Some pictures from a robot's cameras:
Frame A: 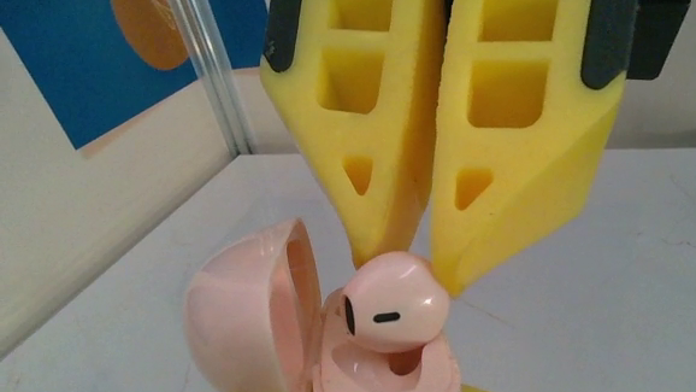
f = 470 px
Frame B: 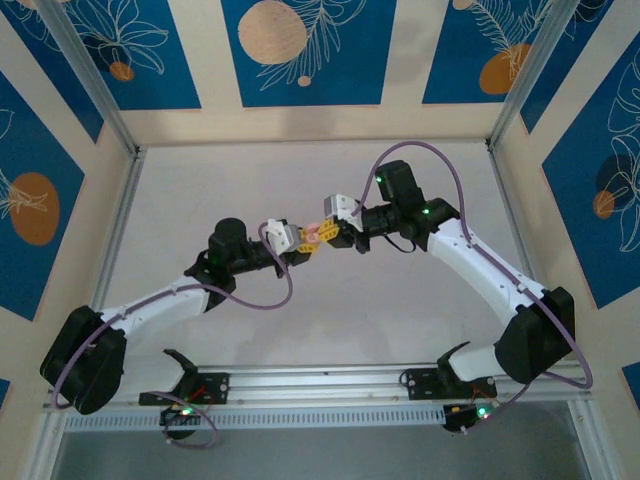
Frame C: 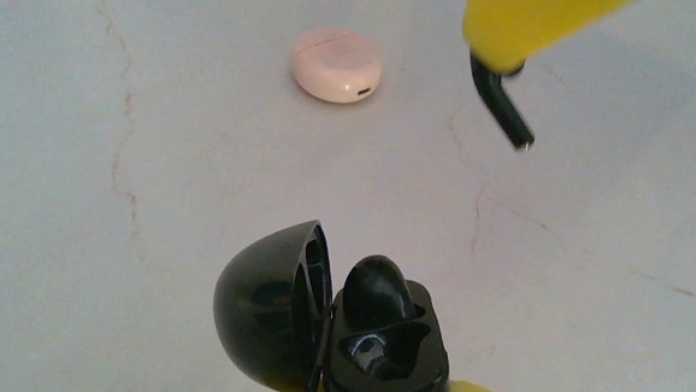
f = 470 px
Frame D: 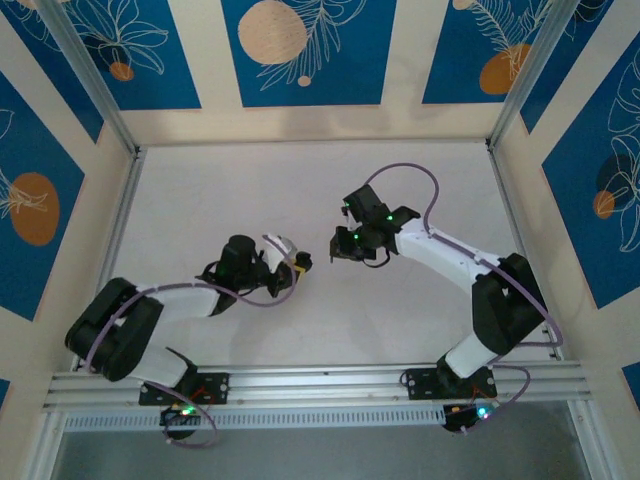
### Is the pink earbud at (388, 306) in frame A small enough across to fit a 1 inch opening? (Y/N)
Y.

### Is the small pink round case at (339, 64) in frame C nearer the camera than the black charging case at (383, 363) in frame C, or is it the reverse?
black charging case

